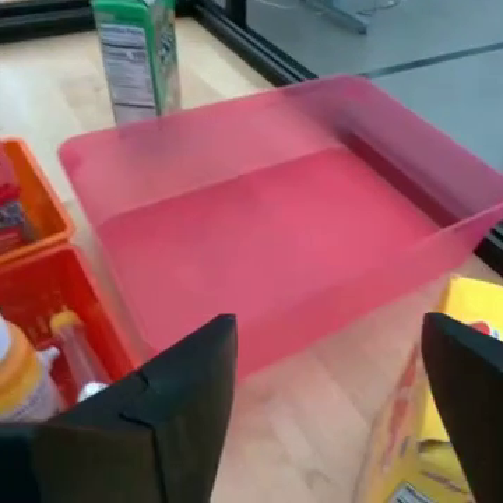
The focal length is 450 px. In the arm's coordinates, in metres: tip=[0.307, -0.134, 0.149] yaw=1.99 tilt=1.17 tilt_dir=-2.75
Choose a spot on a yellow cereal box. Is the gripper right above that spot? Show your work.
Yellow cereal box: at (411, 465)
Where the gripper would land: below the image
Error right in the image ≈ 0.025 m
Error up in the image ≈ -0.017 m (measured in the arm's xy plane; from this camera angle, the point appears above the landing spot)
Image right, in the arm's axes = (cos(yaw), sin(yaw)) = (cos(1.99), sin(1.99)) = (-0.407, 0.913)
Image up, in the arm's axes = (-sin(yaw), cos(yaw)) = (-0.913, -0.407)
Move = error right × image right + error up × image up = 0.025 × (-0.407, 0.913) + (-0.017) × (-0.913, -0.407) = (0.005, 0.030) m
New position = tip + move = (0.307, -0.134) + (0.005, 0.030) = (0.312, -0.104) m
Length of the move = √(0.005² + 0.030²) = 0.030 m
Lined up (within 0.02 m)? 0.030 ≥ 0.02, so no
